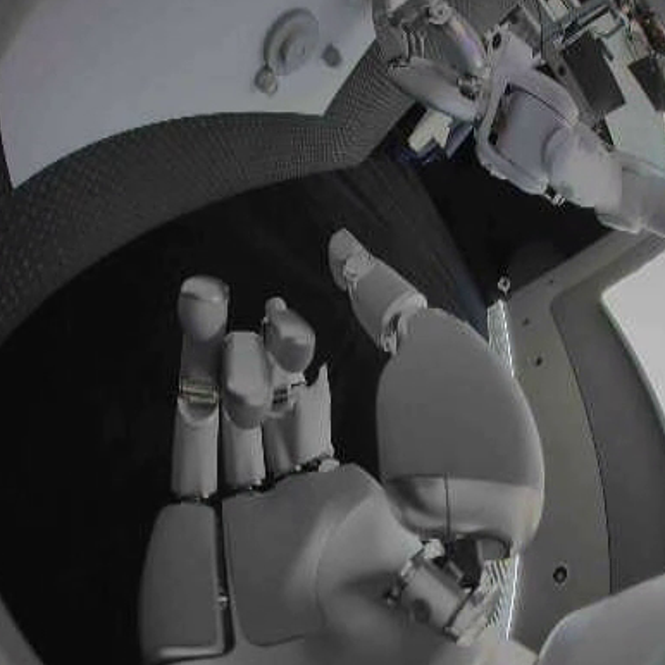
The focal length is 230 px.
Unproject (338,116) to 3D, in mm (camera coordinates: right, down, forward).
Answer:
(9, -316, 352)

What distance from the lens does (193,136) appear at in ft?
0.585

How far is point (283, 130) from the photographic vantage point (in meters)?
0.284

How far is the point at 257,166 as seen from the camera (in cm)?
31.2

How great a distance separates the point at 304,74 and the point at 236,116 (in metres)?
0.092

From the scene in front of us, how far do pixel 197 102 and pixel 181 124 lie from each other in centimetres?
2.3

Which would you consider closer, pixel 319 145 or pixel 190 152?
pixel 190 152

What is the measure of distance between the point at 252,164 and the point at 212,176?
0.070 m

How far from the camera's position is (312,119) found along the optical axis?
312 millimetres

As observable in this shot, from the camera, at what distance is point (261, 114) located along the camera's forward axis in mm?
226

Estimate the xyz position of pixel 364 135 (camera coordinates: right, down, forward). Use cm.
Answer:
(7.9, -40.5, 50.7)

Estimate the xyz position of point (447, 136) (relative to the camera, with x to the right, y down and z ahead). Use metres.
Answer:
(0.856, -1.187, 1.380)

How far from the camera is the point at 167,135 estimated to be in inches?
5.95

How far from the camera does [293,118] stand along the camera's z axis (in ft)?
0.904

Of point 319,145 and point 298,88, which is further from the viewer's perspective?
point 319,145

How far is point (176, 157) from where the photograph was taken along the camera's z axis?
0.180 meters

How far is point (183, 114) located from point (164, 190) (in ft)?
0.262

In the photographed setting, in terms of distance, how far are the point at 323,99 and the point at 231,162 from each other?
154 mm

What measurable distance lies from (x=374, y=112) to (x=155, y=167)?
466 millimetres

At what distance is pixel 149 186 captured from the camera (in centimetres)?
17.6
